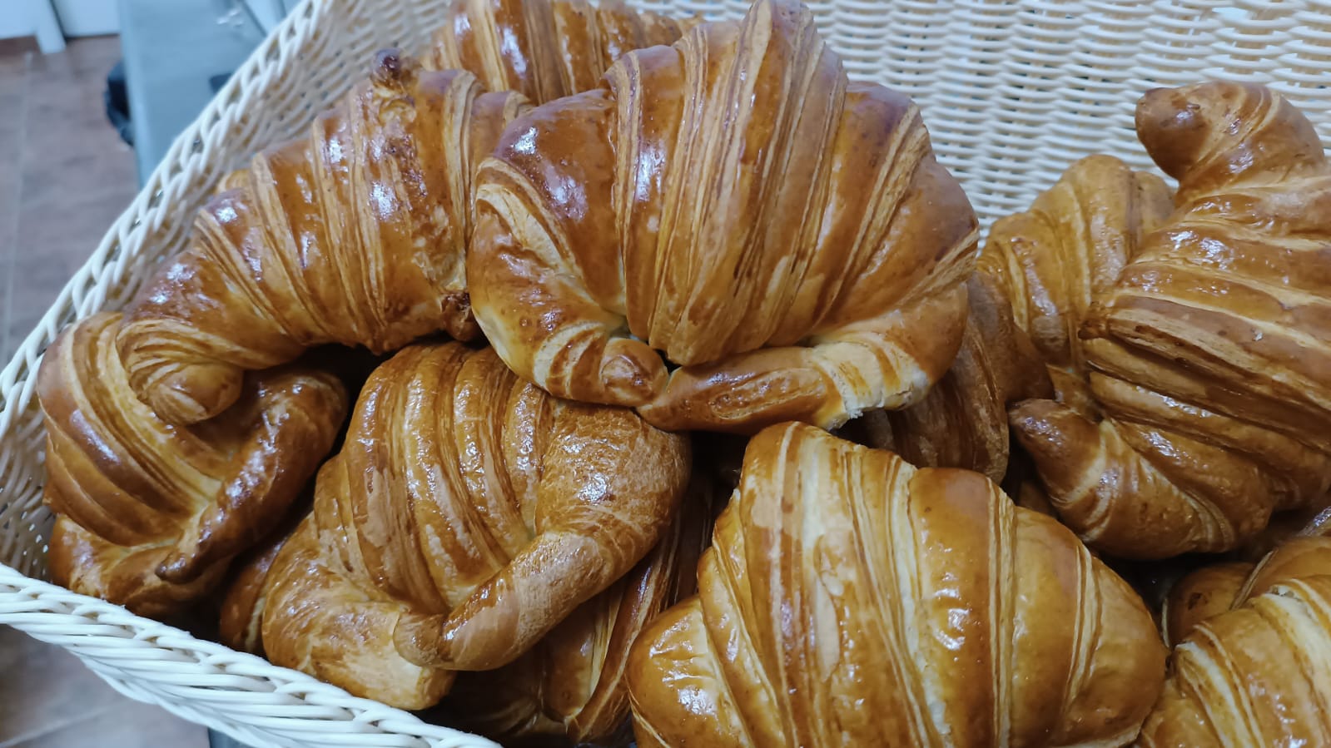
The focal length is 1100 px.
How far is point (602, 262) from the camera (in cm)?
33.2
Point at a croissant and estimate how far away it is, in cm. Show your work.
Pixel: (892, 615)
Opposite edges: (657, 619), (1155, 635)
Apparent span = sqrt((1155 - 657)^2 + (635 - 619)^2) = 498 px
Physical span ≈ 13.5 cm
Depth = focal length * physical span / apparent span = 1100 * 13.5 / 498 = 29.8 cm
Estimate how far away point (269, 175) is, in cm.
37.8
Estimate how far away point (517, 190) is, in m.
0.333
